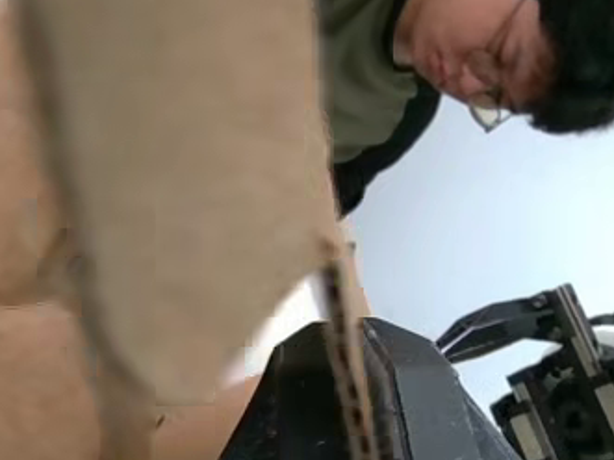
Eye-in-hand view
| pixel [58, 43] distance to camera | 6.8 cm |
| camera depth of pixel [260, 434] | 6.8 cm |
| measured distance pixel [434, 396] to pixel [65, 80] | 4.6 cm |
| deeper object, pixel [65, 80] vs pixel [529, 383] | Pixel [529, 383] |
| camera depth of pixel [434, 396] | 7.1 cm |
| 3D distance between pixel [529, 383] and pixel [58, 43] | 27.5 cm |
| pixel [294, 351] range from camera | 7.8 cm |
| pixel [294, 351] / pixel [91, 25] distance | 3.9 cm |
